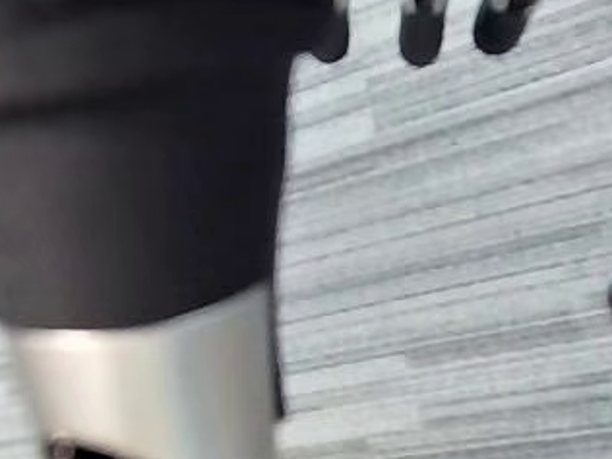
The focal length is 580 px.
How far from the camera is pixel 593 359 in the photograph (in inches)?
20.01

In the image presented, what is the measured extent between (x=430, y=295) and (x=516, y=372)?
0.104 meters

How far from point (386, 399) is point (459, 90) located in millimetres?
318

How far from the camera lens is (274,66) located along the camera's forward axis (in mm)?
62

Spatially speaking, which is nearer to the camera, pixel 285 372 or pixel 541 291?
pixel 541 291

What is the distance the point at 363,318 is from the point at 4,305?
553 mm

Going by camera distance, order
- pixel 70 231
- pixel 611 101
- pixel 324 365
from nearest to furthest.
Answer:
pixel 70 231, pixel 611 101, pixel 324 365

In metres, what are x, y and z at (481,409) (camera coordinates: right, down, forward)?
(0.165, 0.168, 0.550)

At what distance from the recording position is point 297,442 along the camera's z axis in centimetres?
63.4

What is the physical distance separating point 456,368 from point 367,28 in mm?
359

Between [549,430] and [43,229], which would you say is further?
[549,430]

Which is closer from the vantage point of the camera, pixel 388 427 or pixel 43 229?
pixel 43 229

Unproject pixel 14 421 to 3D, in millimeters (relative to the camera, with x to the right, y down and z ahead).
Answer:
(-396, 260, 822)

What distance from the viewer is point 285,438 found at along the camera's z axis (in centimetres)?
64.0

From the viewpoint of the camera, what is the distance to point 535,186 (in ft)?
1.737

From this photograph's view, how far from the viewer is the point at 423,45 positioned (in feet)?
0.682

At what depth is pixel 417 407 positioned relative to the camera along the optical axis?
1.894 ft

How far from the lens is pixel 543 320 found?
0.526 m

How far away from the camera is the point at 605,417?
0.505 m

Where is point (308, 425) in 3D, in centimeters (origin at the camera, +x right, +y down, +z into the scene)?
(0.4, 20.6, 62.8)

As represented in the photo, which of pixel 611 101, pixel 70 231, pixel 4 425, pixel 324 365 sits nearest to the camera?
pixel 70 231

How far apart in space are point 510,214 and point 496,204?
15 mm
